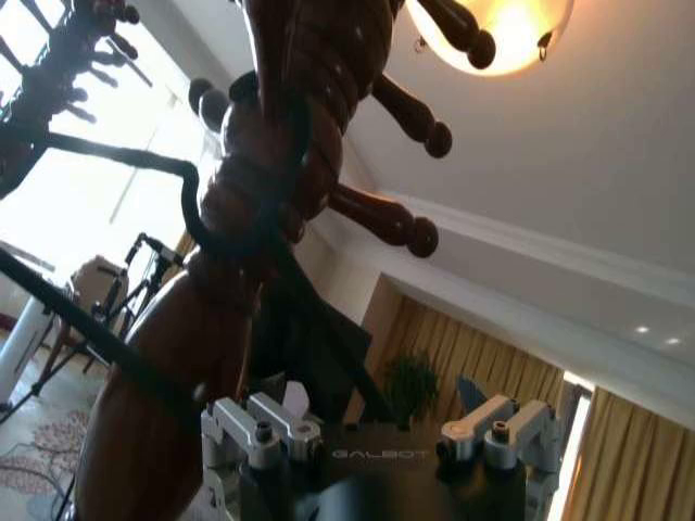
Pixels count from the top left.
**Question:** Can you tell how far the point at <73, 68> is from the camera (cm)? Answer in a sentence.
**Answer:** Its depth is about 83.7 cm.

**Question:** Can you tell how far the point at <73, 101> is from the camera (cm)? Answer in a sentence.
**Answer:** Its depth is about 83.8 cm.

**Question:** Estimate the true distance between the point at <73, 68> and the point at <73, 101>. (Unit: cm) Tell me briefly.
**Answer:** Close to 5.8 cm.

